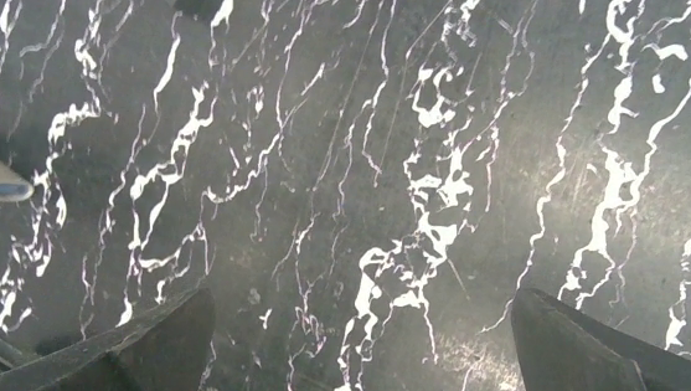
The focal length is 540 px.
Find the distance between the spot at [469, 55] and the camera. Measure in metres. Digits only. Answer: 0.367
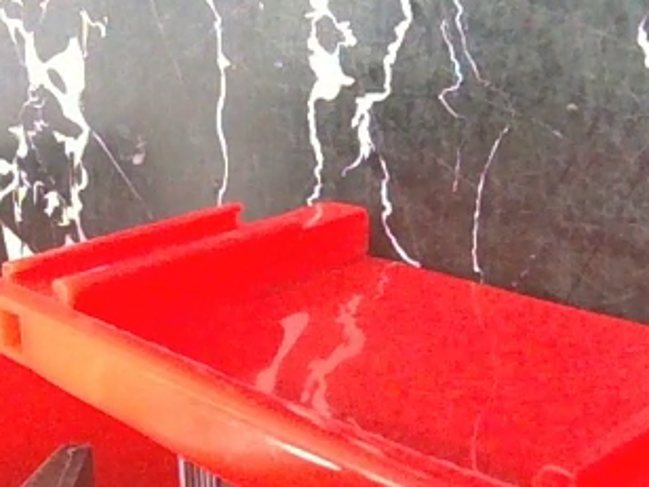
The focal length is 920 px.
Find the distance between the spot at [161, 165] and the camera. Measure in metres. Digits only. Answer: 0.221
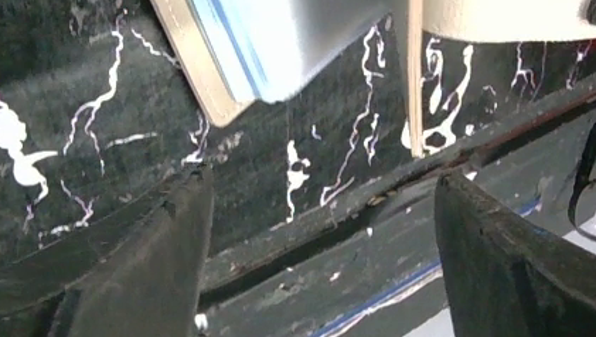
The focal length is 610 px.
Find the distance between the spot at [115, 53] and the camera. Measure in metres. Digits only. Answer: 0.181
